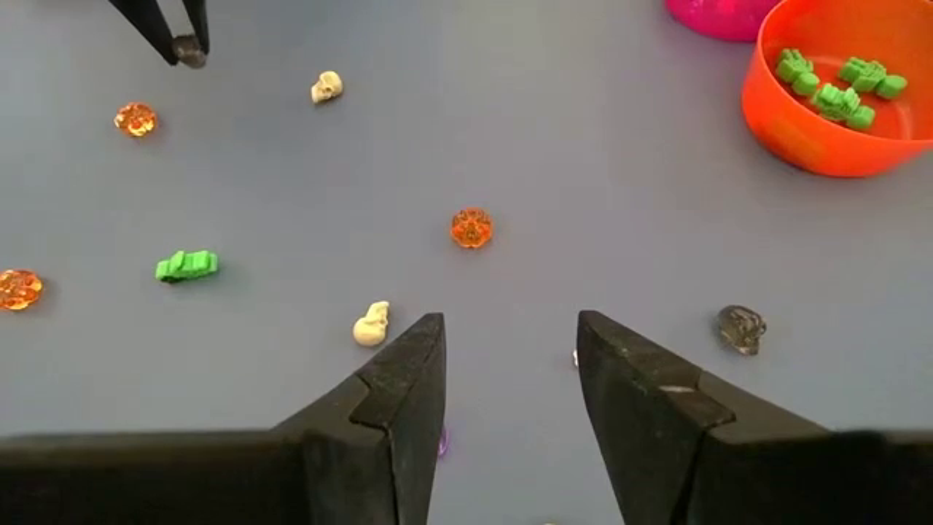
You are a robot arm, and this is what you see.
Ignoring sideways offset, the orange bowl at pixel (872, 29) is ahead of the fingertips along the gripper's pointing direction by 22 centimetres.
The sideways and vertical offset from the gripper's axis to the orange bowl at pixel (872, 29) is 24 centimetres right and 9 centimetres up.
